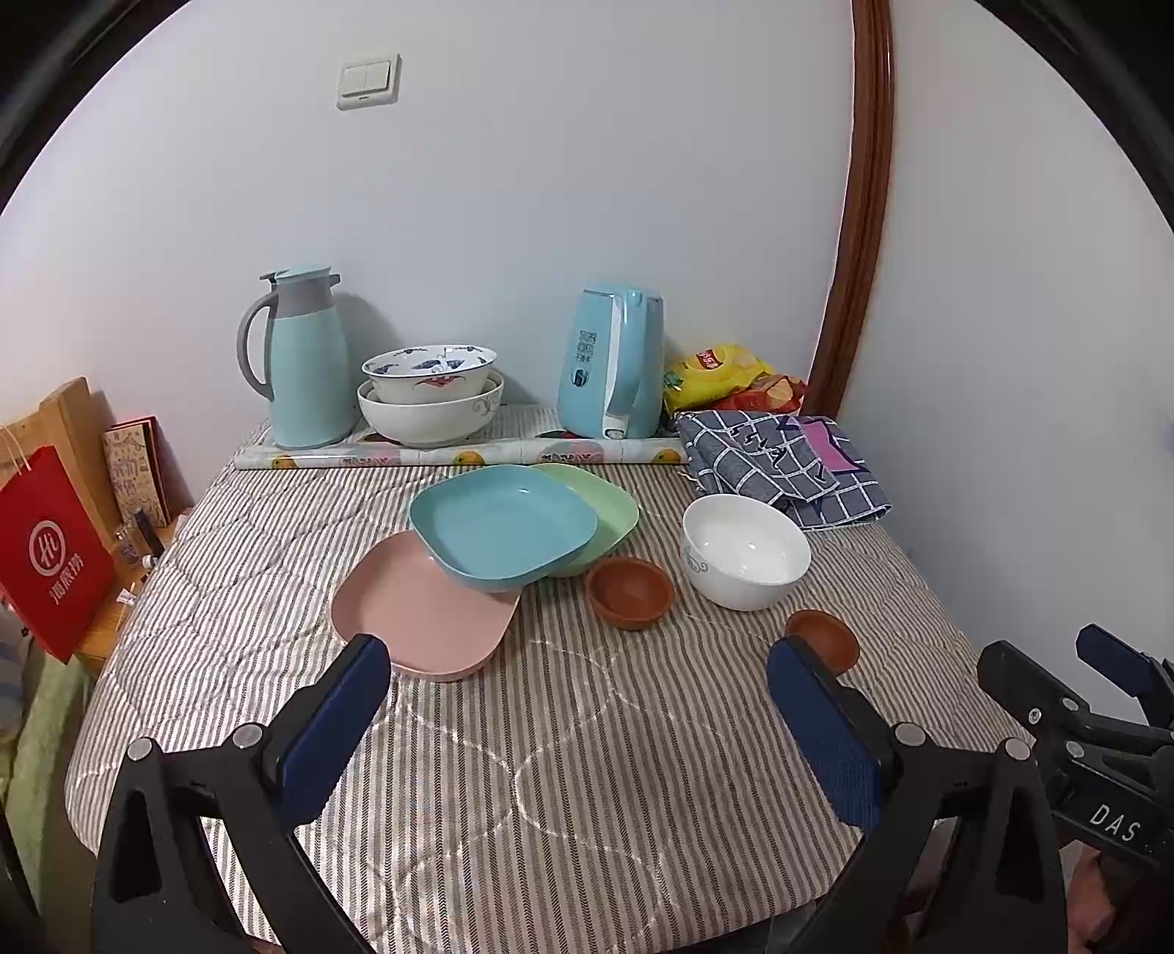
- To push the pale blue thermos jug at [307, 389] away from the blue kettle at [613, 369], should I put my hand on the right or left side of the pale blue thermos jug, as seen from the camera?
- Right
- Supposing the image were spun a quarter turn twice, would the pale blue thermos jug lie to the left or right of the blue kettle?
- Right
